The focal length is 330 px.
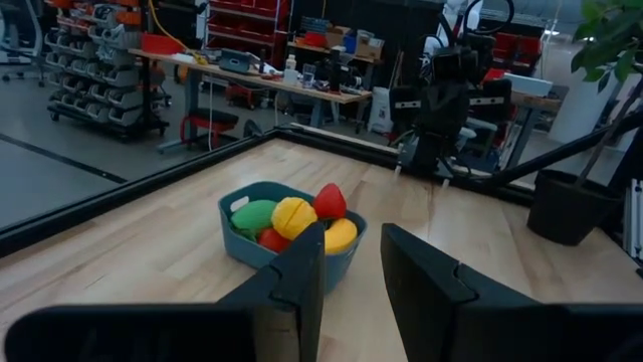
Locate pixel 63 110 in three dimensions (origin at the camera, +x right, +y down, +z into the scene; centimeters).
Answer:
(-228.9, -64.7, 282.8)

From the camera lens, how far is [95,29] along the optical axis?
8.392ft

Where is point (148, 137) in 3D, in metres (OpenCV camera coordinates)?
(-1.599, -0.422, 2.939)

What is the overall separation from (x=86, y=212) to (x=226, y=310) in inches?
17.42

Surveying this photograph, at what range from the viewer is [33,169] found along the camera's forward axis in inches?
81.58

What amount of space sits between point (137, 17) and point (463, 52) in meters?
2.834

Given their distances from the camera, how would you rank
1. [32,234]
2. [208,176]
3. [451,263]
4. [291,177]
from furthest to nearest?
[291,177]
[208,176]
[32,234]
[451,263]

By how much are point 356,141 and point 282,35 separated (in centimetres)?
366.7

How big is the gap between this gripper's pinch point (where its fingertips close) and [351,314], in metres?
0.238

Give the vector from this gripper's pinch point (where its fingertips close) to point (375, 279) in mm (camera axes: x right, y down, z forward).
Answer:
(49, 91, 266)

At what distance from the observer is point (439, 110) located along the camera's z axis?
48.4 cm

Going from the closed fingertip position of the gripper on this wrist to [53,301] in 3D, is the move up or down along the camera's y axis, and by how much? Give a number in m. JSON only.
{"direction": "down", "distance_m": 0.081}

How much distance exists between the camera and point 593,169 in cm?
65.3

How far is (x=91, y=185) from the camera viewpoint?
2023mm

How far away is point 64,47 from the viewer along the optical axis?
2.682 metres

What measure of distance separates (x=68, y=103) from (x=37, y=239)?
128.52 inches

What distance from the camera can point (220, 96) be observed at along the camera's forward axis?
163.01 inches

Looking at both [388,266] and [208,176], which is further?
[208,176]

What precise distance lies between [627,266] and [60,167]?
2.801 m

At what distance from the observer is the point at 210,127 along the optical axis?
2702mm

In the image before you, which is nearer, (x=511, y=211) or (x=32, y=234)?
(x=32, y=234)

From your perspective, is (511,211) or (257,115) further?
(257,115)

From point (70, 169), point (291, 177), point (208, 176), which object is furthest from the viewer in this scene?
point (70, 169)

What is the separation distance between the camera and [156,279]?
31.7 centimetres

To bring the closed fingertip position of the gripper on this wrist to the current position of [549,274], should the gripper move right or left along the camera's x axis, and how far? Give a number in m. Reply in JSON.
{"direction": "right", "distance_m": 0.303}

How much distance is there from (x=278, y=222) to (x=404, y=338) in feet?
0.868

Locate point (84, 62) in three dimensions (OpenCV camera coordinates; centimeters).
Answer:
(-201.2, -101.6, 270.5)
